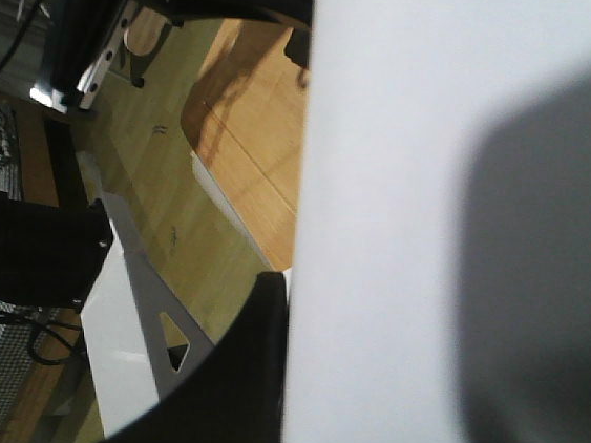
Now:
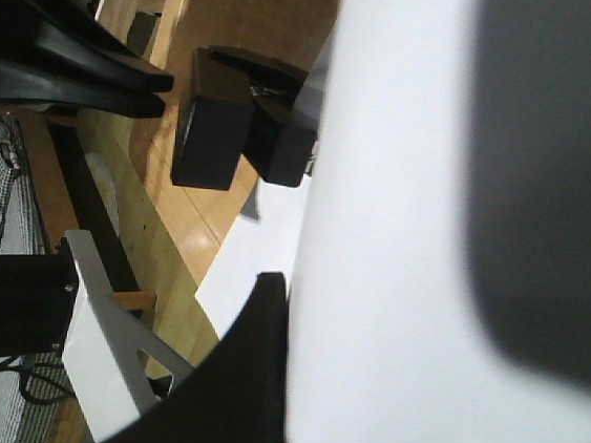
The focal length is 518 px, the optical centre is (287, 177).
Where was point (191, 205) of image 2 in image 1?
[253, 164]
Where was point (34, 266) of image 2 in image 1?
[69, 219]
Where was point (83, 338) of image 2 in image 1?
[108, 296]
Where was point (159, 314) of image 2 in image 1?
hidden
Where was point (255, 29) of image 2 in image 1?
hidden
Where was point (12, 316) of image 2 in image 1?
[43, 264]
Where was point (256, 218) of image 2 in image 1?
hidden
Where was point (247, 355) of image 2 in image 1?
on the gripper
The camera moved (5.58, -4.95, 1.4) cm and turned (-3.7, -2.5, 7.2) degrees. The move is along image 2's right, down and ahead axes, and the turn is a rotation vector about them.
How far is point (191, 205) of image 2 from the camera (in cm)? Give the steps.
Match in image 1: (253, 164)
Lens distortion: small
Without the rotation = (253, 164) rotated by (3.7, 2.5, -7.2) degrees = (272, 134)
Shift in x = 272 - 191 = 81 px
Pixels from centre = 272 - 287 = -15 px
Depth = (focal length × move right - pixels from centre × move ahead) / shift = (518 × 5.58 - (-15) × 1.4) / 81 = (2890.44 - (-21)) / 81 = 2911.44 / 81 = 35.9 cm
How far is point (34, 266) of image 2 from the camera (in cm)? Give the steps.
Match in image 1: (69, 219)
Lens distortion: small
Without the rotation = (69, 219) rotated by (3.7, 2.5, -7.2) degrees = (101, 210)
Shift in x = 101 - 34 = 67 px
Pixels from centre = 101 - 287 = -186 px
Depth = (focal length × move right - pixels from centre × move ahead) / shift = (518 × 5.58 - (-186) × 1.4) / 67 = (2890.44 - (-260.4)) / 67 = 3150.84 / 67 = 47.0 cm
